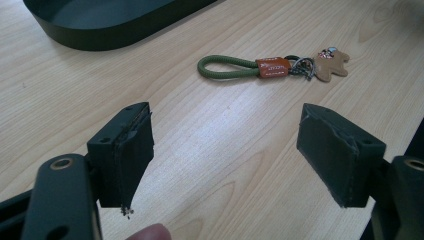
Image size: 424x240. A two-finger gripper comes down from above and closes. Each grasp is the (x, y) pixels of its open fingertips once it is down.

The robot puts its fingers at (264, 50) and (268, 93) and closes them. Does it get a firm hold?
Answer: Yes

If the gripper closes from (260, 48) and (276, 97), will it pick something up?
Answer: Yes

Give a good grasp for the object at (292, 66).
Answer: [[256, 55], [263, 88]]

